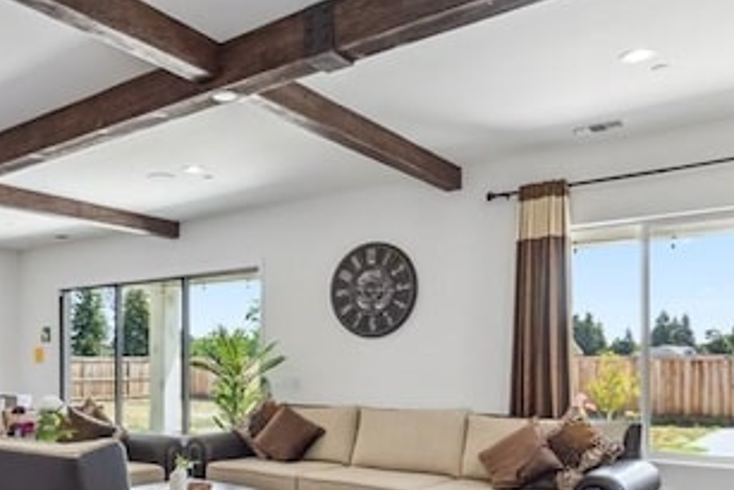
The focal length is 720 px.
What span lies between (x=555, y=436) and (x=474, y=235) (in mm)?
1878

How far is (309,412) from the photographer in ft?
19.4

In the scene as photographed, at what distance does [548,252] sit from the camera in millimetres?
5538

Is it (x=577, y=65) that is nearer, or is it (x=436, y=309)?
(x=577, y=65)

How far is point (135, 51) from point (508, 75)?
2033mm

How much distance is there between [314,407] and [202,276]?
2.38 m

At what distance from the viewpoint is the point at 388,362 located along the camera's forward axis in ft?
20.5

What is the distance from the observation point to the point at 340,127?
14.6ft

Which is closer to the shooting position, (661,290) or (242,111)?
(242,111)

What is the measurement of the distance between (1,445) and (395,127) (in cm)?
368

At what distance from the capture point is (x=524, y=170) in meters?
5.85

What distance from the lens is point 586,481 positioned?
162 inches

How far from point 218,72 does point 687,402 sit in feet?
12.7

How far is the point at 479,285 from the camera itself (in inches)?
233

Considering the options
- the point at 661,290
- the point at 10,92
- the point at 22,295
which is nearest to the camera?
the point at 10,92

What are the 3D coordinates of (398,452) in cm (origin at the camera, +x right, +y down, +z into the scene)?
(22, 157, 537)

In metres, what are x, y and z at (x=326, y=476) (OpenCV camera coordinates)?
(-0.29, 1.63, 4.92)

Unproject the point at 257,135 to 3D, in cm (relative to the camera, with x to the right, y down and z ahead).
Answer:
(-76, -73, 494)

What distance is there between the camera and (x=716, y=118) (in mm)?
5216

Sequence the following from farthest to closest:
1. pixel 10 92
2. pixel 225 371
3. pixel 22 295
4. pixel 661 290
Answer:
pixel 22 295, pixel 225 371, pixel 661 290, pixel 10 92

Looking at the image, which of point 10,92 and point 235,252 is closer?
point 10,92

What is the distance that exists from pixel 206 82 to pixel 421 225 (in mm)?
3047

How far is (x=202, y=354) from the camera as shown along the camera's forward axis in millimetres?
7511
